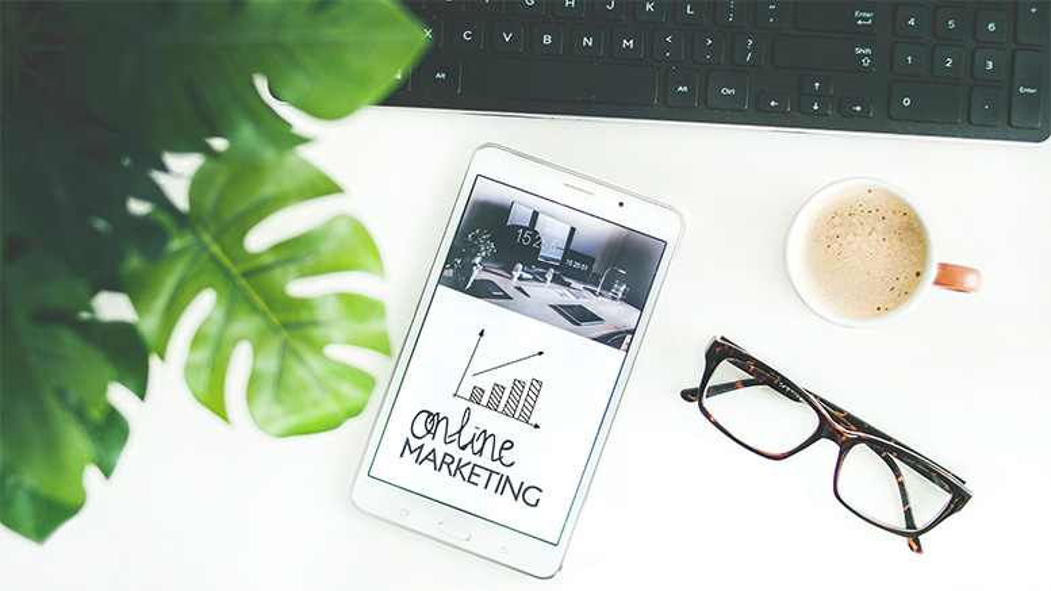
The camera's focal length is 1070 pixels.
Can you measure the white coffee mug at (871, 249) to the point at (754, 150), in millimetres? Going straight from the white coffee mug at (871, 249) to the point at (754, 150) covers 73 millimetres.
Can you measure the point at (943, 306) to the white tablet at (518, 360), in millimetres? Going straight from the point at (943, 306) to the white tablet at (518, 360) covers 208 millimetres.
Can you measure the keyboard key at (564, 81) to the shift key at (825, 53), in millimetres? Going straight from the keyboard key at (564, 81) to the shift key at (825, 53) covers 123 millimetres.
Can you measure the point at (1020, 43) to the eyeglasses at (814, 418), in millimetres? Going straight from the point at (1020, 43) to the eyeglasses at (814, 418) covers 200 millimetres.
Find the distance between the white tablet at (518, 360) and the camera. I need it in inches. The white tablet at (518, 360) sits 20.5 inches from the camera.
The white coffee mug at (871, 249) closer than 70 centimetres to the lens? yep
